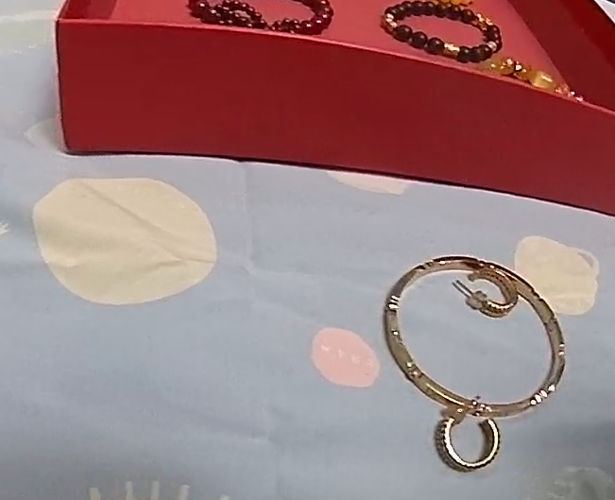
| camera-to-spot at (552, 473) distance (cm) | 14.6 |
| the spot at (459, 452) distance from lens (cm) | 14.4 |
| front-most of the spot at (309, 451), the spot at (548, 127) | spot at (309, 451) |
